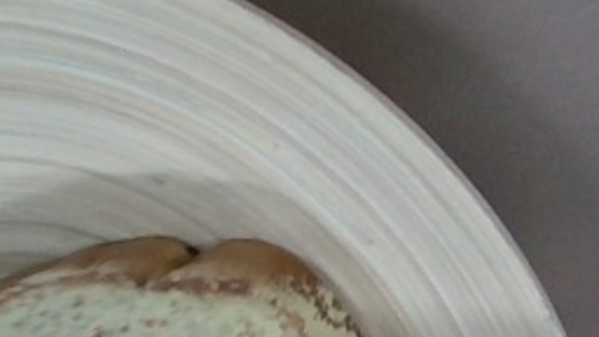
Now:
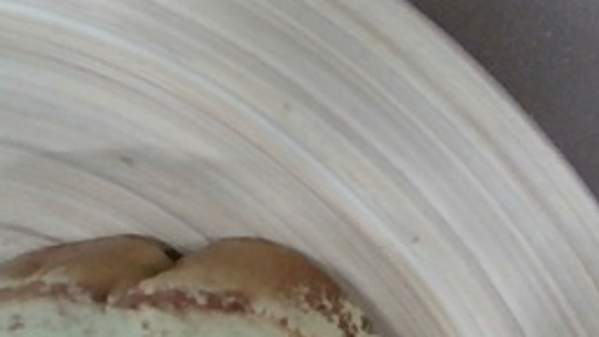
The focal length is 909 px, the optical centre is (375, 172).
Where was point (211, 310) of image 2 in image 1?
[221, 292]
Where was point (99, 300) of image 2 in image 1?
[139, 285]
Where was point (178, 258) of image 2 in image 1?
[197, 254]
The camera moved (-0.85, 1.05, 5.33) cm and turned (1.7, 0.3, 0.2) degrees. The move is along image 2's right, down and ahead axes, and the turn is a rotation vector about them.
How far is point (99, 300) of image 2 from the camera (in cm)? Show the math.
In image 1: (139, 285)
Lens distortion: small
With the camera's turn undone = (139, 285) rotated by (-1.7, -0.3, -0.2) degrees = (133, 314)
Shift in x = 133 - 99 = 34 px
Pixels from centre = 133 - 375 = -242 px
Depth = (focal length * move right - pixels from centre * move ahead) / shift = (909 * (-0.85) - (-242) * 5.33) / 34 = (-772.65 - (-1289.86)) / 34 = 517.21 / 34 = 15.2 cm
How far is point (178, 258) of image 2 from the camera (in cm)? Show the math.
In image 1: (197, 254)
Lens distortion: small
With the camera's turn undone = (197, 254) rotated by (-1.7, -0.3, -0.2) degrees = (192, 282)
Shift in y = 282 - 258 = 24 px
Pixels from centre = 282 - 172 = 110 px
Depth = (focal length * move down - pixels from centre * move ahead) / shift = (909 * 1.05 - 110 * 5.33) / 24 = (954.45 - 586.3) / 24 = 368.15 / 24 = 15.3 cm
